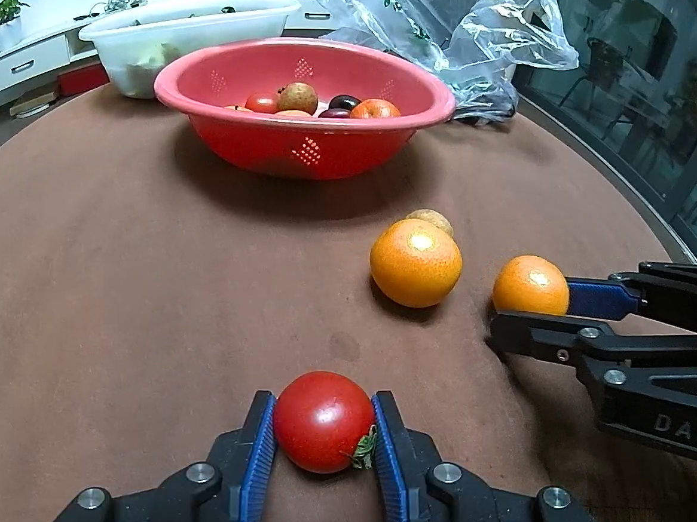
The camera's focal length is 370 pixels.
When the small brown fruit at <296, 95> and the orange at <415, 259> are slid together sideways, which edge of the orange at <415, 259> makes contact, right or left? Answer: left
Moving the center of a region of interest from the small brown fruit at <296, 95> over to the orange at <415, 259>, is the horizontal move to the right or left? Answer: right
